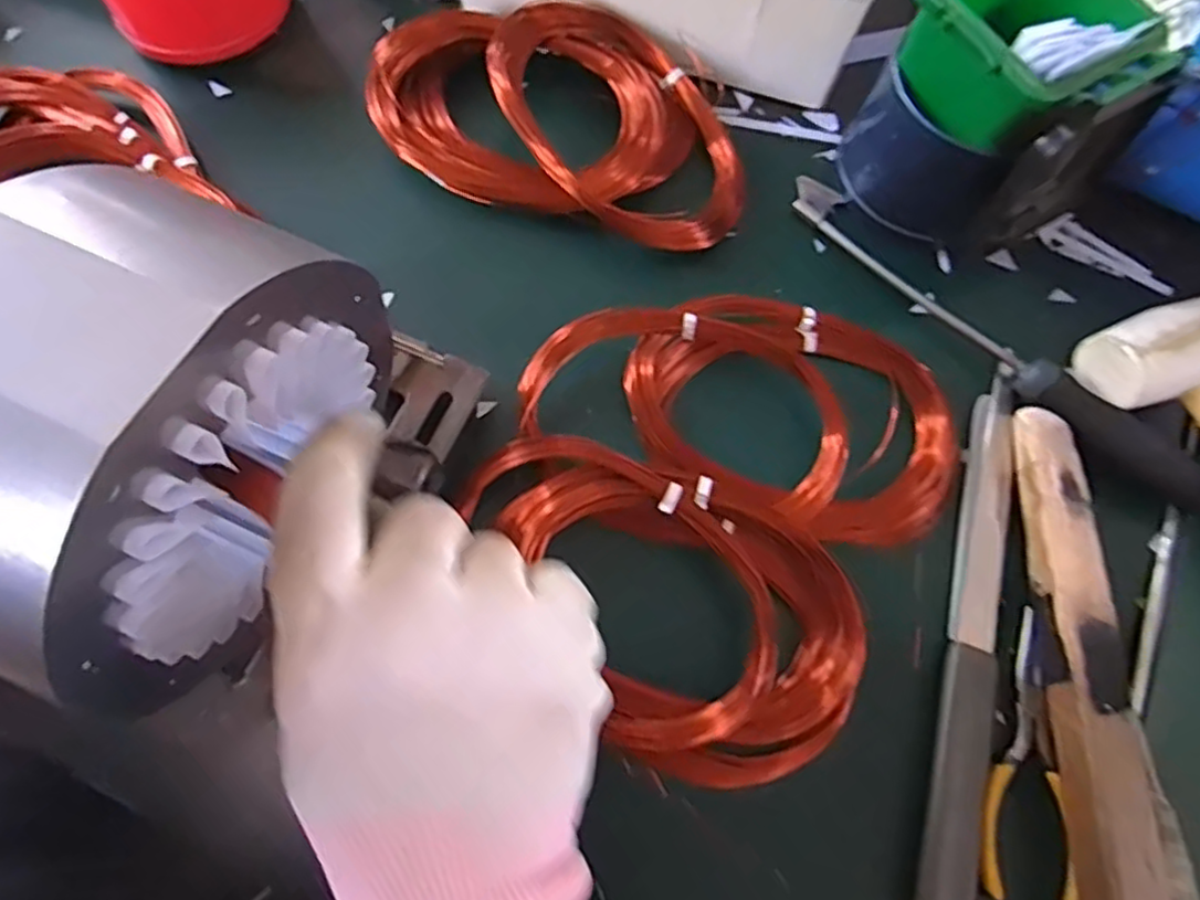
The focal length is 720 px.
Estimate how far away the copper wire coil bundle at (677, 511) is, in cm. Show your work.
Endpoints: (837, 316), (633, 762)
True size ≈ 23.3 cm
Apparent size = √((837 - 633)² + (762 - 316)²) = 490 px
Depth = focal length · true size / apparent size = 720 · 23.3 / 490 = 34.2 cm
